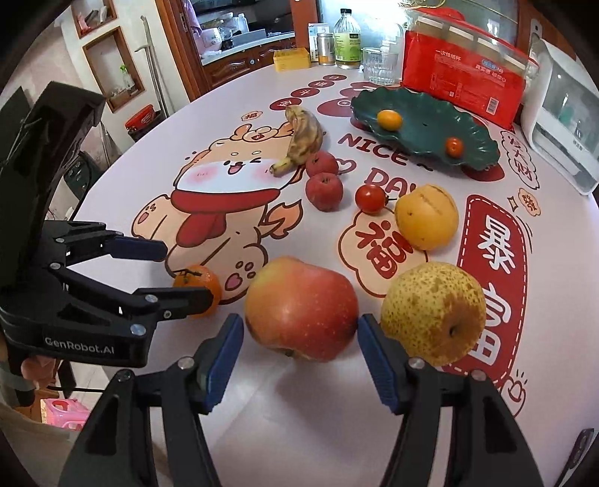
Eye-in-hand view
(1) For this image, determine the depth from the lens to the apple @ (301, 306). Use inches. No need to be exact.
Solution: 4 in
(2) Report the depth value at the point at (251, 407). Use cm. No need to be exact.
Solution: 14 cm
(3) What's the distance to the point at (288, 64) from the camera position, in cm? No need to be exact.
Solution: 48 cm
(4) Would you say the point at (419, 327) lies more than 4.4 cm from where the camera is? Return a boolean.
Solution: True
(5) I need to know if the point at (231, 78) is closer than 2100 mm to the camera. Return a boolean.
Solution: True
